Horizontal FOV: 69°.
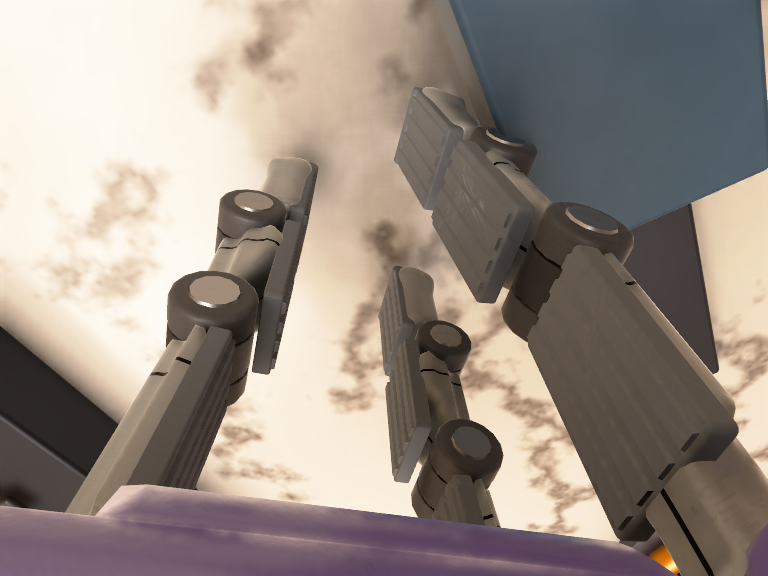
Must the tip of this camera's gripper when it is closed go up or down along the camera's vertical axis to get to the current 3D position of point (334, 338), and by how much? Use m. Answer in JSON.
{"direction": "down", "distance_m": 0.031}

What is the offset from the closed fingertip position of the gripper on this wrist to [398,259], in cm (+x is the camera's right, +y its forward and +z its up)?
(1.1, 4.0, -0.3)

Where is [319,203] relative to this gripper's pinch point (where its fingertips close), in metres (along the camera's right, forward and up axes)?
(-0.014, 0.026, 0.013)

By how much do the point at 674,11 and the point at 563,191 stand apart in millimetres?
40

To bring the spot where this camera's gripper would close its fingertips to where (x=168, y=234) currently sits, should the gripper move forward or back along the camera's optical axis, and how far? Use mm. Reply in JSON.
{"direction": "forward", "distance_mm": 27}

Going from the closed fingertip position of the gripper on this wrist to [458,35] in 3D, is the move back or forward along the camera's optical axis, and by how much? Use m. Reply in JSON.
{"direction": "back", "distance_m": 0.035}

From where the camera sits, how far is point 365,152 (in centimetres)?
16.4

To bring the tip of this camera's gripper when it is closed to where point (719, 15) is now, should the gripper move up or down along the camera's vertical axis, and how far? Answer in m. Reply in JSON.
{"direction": "up", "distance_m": 0.040}

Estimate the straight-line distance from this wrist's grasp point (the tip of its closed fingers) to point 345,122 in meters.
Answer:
0.037

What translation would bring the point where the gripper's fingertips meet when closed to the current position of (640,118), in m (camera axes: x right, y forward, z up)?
(0.061, -0.028, 0.023)

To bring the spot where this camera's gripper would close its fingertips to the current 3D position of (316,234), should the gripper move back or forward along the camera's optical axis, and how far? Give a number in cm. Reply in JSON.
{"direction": "forward", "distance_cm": 3.2}

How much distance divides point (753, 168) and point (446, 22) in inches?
3.06

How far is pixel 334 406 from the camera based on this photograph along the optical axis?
22.3 cm

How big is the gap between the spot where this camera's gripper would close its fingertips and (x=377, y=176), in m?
0.031

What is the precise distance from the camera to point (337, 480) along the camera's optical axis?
0.821 feet

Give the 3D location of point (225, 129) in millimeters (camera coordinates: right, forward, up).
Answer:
(-44, 156, 44)

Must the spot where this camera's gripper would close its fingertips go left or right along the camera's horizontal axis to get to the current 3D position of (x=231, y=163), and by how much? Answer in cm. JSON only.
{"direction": "left", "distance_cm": 3.8}

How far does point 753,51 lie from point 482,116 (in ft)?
0.182

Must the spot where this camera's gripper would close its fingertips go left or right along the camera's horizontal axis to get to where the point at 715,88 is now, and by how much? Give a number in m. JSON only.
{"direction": "right", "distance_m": 0.075}

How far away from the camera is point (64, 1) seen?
0.443 ft
